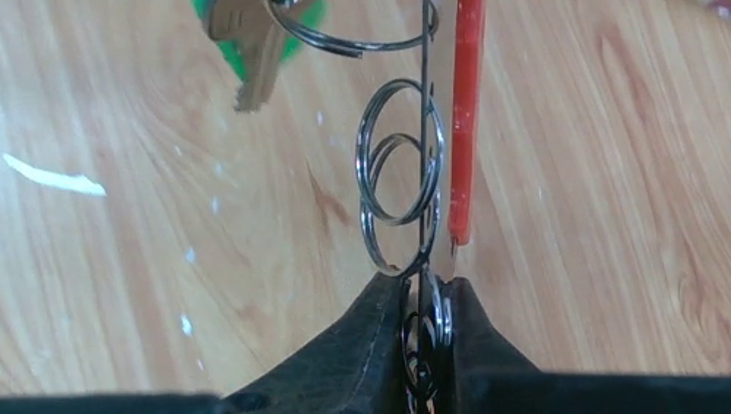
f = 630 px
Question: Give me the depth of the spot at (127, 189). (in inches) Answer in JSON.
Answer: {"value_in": 9.8}

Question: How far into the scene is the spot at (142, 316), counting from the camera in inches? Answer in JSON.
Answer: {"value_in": 9.6}

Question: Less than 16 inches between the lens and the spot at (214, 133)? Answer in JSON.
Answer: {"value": true}

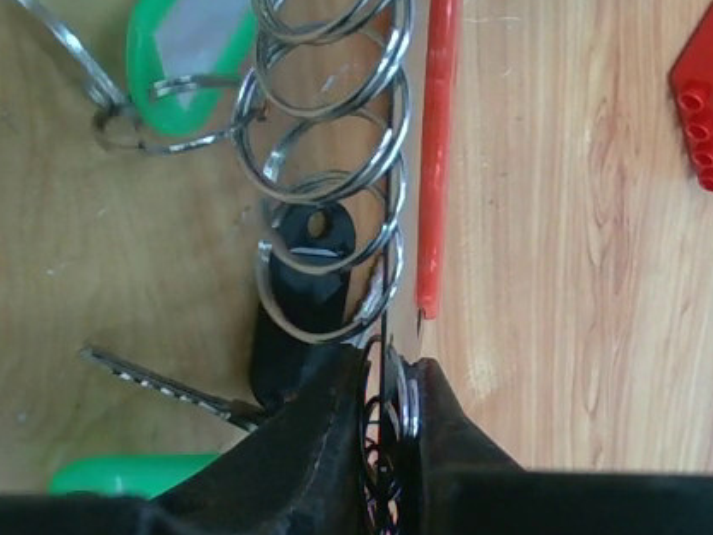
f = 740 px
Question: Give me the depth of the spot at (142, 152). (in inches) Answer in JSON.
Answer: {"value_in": 5.1}

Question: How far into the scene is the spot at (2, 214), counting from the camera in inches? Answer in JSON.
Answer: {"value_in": 4.6}

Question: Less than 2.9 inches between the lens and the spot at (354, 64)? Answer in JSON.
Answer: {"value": false}

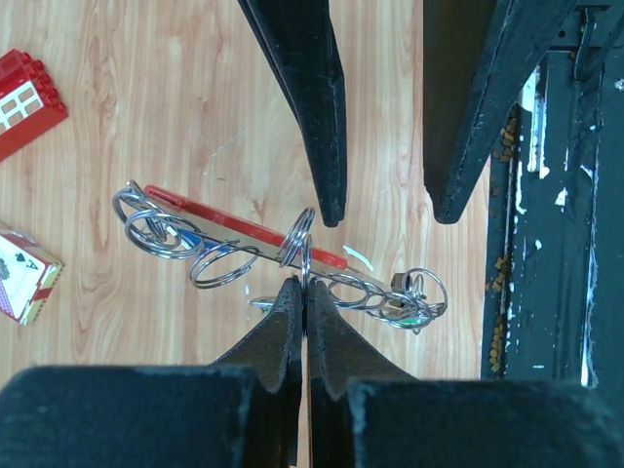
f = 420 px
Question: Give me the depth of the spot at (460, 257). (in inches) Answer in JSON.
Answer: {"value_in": 14.5}

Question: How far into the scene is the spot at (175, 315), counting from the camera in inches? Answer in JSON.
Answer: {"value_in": 15.6}

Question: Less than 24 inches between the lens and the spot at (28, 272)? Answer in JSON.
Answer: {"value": true}

